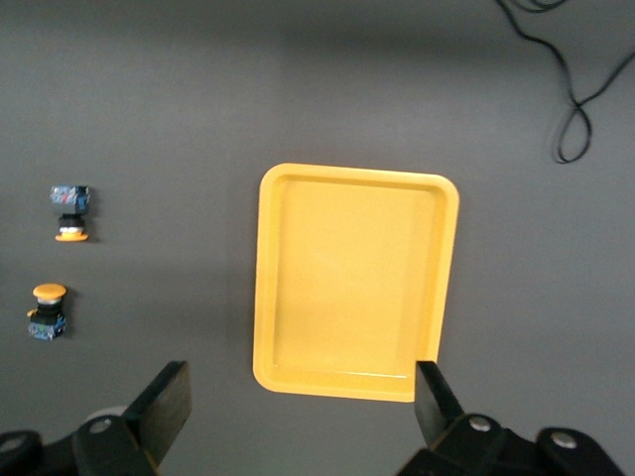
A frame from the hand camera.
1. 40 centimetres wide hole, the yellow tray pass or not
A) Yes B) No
A)
